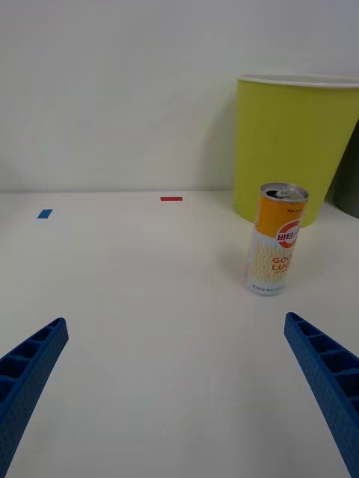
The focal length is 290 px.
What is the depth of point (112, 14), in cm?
46.6
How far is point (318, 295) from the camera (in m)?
0.38
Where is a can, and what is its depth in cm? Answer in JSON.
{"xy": [280, 213], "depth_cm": 30.7}
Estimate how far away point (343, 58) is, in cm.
52.6
